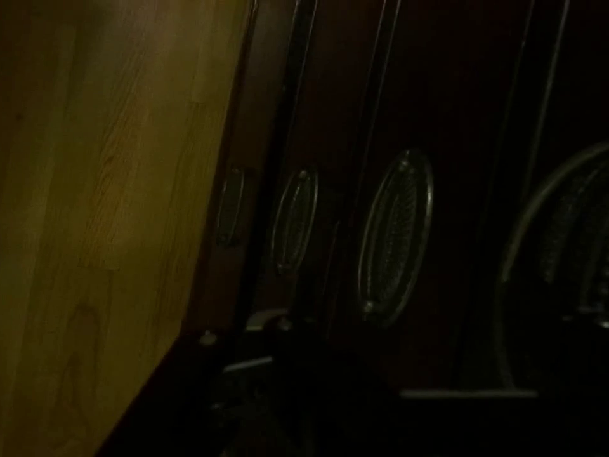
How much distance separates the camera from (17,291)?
29.18 inches

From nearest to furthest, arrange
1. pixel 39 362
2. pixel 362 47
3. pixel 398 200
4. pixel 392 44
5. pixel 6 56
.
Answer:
pixel 398 200 → pixel 392 44 → pixel 362 47 → pixel 6 56 → pixel 39 362

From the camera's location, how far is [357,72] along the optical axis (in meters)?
0.359

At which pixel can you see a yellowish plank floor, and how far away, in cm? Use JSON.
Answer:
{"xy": [47, 190], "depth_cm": 73.9}

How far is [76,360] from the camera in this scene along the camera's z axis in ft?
2.576

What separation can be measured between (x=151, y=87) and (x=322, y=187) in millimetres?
509

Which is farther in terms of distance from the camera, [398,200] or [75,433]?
[75,433]

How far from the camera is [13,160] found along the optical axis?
0.717 m

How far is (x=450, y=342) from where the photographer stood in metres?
0.215

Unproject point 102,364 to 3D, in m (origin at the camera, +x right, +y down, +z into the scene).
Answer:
(-0.338, 0.228, 0.801)

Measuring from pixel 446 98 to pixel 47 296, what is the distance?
2.370 ft

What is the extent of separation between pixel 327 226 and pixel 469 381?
0.185 meters

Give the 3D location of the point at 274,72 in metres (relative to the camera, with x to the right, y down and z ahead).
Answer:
(-0.034, -0.178, 0.533)

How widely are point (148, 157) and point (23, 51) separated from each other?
0.729 ft

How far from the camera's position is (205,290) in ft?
2.169

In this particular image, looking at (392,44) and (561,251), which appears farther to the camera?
(392,44)

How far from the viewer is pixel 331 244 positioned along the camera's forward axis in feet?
1.150

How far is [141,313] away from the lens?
0.815 m
